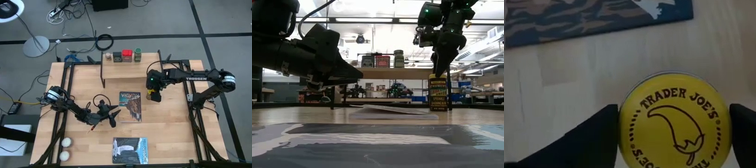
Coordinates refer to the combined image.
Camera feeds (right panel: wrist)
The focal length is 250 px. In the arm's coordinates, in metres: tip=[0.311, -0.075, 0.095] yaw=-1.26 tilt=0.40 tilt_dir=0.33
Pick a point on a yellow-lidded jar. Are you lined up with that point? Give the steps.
Yellow-lidded jar: pixel (675, 130)
Where the gripper would land: (674, 114)
Offset right in the picture ≈ -0.001 m
Offset up in the picture ≈ -0.005 m
Picture right, in the arm's axes = (cos(yaw), sin(yaw)) = (cos(-1.26), sin(-1.26)) = (0.306, -0.952)
Picture up, in the arm's axes = (-sin(yaw), cos(yaw)) = (0.952, 0.306)
Move = offset right * picture right + offset up * picture up = -0.001 * (0.306, -0.952) + (-0.005) * (0.952, 0.306) = (-0.005, -0.001) m
Goal = tip + move = (0.311, -0.075) + (-0.005, -0.001) = (0.306, -0.076) m
Distance to move = sqrt((-0.005)^2 + (-0.001)^2) = 0.005 m
Lined up (within 0.02 m)? 0.005 < 0.02, so yes
